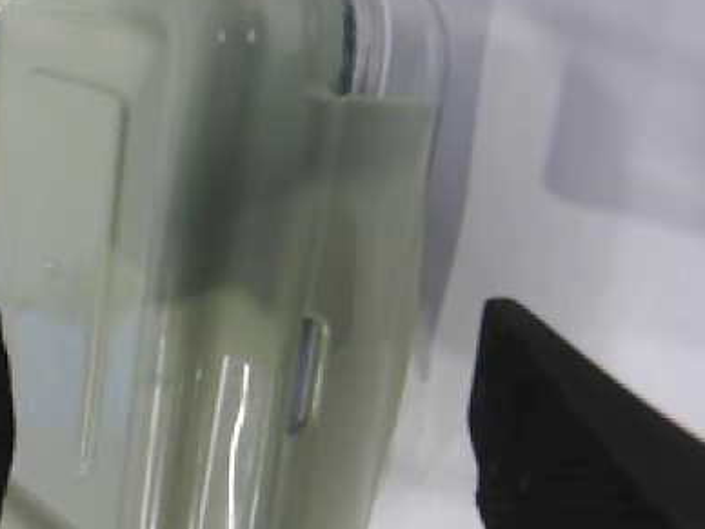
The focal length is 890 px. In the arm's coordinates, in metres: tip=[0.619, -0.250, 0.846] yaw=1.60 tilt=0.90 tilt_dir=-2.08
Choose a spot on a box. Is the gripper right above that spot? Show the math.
Box: pixel (188, 246)
Where the gripper would land: (268, 354)
Offset right in the image ≈ -0.011 m
Offset up in the image ≈ 0.015 m
Image right, in the arm's axes = (cos(yaw), sin(yaw)) = (cos(1.60), sin(1.60)) = (-0.029, 1.000)
Image up, in the arm's axes = (-sin(yaw), cos(yaw)) = (-1.000, -0.029)
Move = offset right · image right + offset up · image up = -0.011 · (-0.029, 1.000) + 0.015 · (-1.000, -0.029) = (-0.015, -0.011) m
New position = tip + move = (0.619, -0.250) + (-0.015, -0.011) = (0.604, -0.261) m
Length of the move = √((-0.015)² + (-0.011)²) = 0.019 m
Lined up (within 0.02 m)? 0.019 < 0.02, so yes
